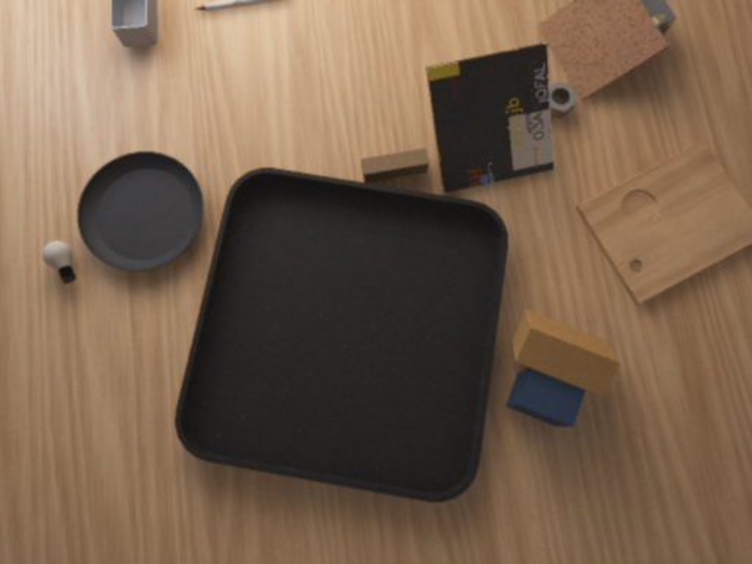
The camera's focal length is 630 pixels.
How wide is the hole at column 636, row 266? 14 mm
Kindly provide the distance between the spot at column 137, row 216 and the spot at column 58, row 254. 86 mm
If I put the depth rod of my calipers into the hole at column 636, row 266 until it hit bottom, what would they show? 6 mm
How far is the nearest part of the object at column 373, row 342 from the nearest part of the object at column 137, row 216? 23 mm
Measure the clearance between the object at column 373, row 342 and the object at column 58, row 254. 137 mm
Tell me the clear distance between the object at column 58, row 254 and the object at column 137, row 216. 15 mm
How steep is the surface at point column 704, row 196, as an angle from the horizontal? 0°
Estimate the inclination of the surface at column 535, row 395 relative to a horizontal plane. 0°
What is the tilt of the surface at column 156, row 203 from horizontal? 0°
